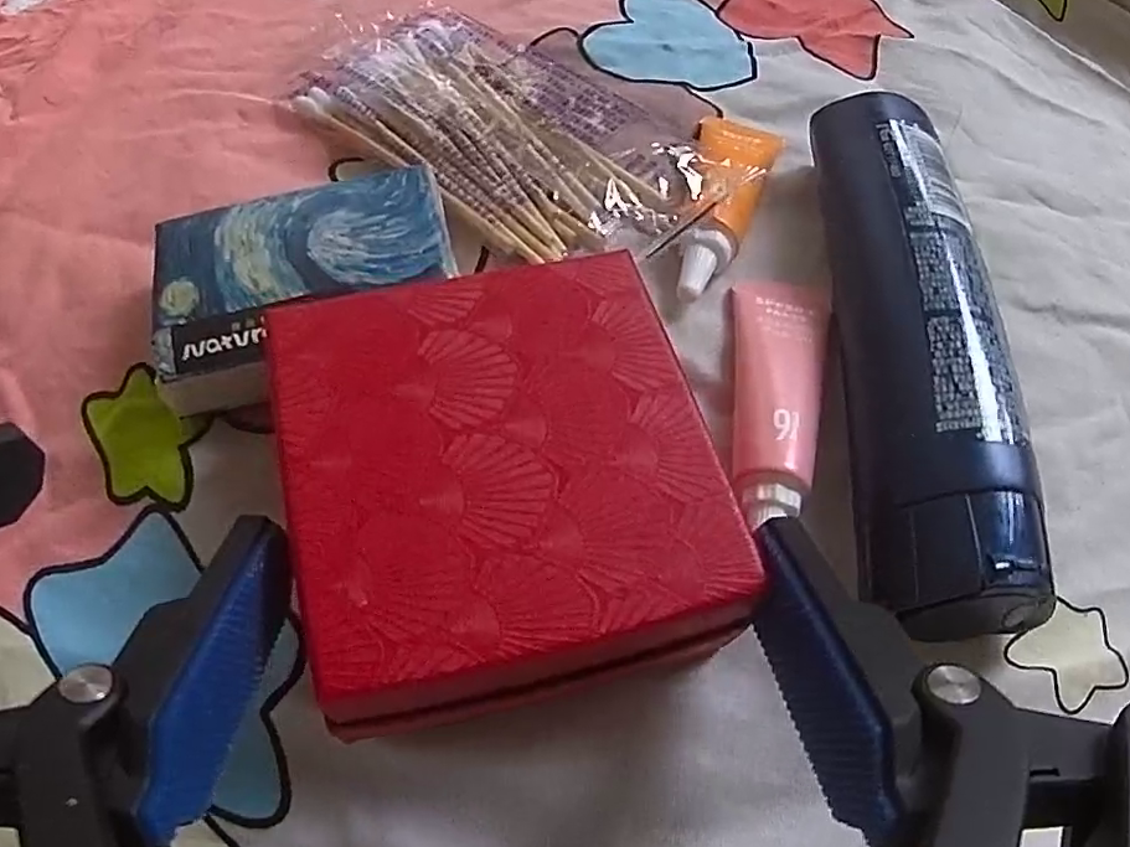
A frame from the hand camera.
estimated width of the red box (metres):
0.063
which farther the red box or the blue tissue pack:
blue tissue pack
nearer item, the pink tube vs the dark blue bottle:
dark blue bottle
